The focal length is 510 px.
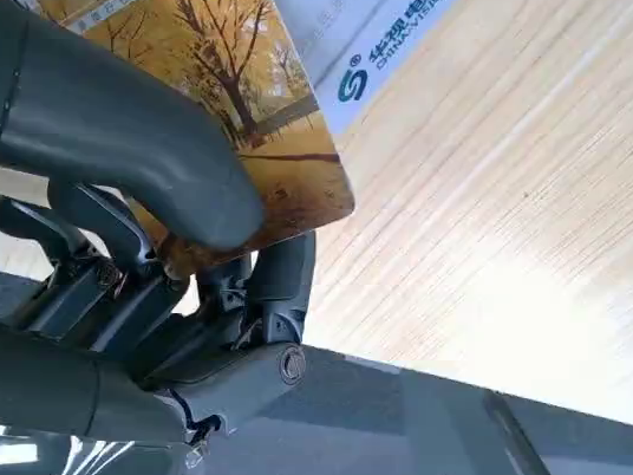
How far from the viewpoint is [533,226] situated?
9.94 inches

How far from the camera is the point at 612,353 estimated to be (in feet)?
1.206

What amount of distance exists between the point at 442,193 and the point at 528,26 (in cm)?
6.8

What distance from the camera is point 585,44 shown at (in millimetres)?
196

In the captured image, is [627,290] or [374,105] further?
[627,290]

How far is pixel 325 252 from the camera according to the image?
0.220 m

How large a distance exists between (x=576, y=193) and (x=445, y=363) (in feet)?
0.397

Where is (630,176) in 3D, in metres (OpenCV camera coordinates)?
(0.142, -0.028, 0.251)

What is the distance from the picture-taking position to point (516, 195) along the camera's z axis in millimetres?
236

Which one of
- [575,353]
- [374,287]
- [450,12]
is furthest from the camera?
[575,353]

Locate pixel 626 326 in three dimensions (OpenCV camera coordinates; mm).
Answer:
(196, 57, 348)

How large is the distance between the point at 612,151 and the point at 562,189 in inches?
0.95

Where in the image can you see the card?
(229, 95)

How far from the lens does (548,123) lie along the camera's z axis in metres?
0.215

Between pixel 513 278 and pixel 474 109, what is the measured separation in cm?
11.1

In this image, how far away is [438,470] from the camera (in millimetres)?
1361

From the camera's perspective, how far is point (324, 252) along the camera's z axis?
0.721 ft

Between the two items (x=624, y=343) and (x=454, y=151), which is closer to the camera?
(x=454, y=151)
